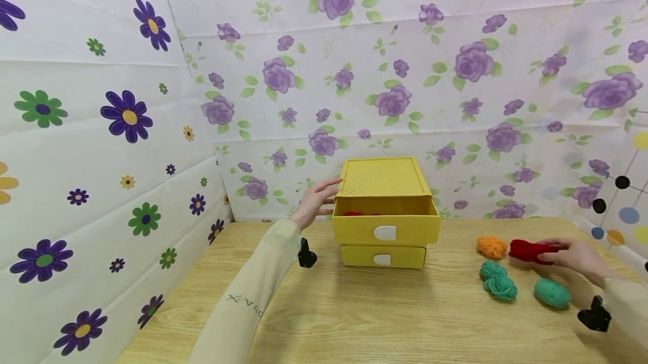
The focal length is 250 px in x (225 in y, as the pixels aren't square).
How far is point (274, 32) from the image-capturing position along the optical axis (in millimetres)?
574

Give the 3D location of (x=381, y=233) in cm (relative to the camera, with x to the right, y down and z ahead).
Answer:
(9.7, 9.8, 43.5)

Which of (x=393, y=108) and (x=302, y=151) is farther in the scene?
(x=302, y=151)

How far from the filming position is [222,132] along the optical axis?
679mm

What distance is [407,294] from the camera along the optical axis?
1.686 feet

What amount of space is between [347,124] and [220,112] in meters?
0.34

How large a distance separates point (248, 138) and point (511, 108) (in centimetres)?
66.8

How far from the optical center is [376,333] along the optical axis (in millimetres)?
453

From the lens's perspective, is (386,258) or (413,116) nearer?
(386,258)

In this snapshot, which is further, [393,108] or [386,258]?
[393,108]

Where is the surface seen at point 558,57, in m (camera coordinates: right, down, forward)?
(0.505, -0.303, 0.539)

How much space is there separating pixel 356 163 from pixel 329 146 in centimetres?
10.2

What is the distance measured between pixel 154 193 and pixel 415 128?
0.62 meters

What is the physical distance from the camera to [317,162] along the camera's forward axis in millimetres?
716

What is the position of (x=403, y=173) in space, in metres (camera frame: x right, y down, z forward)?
(0.176, -0.023, 0.562)

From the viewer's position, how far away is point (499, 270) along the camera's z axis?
0.50 metres

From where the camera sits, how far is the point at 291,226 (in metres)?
0.42

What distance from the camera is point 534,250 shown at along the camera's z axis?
20.94 inches

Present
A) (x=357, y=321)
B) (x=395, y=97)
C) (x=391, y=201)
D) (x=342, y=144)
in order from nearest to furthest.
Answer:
(x=357, y=321) → (x=391, y=201) → (x=395, y=97) → (x=342, y=144)

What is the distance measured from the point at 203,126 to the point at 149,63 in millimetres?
191

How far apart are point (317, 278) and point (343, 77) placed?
53.7 centimetres

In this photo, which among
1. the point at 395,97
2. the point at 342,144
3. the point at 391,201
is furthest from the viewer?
the point at 342,144

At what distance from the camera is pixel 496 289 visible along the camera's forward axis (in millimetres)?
479
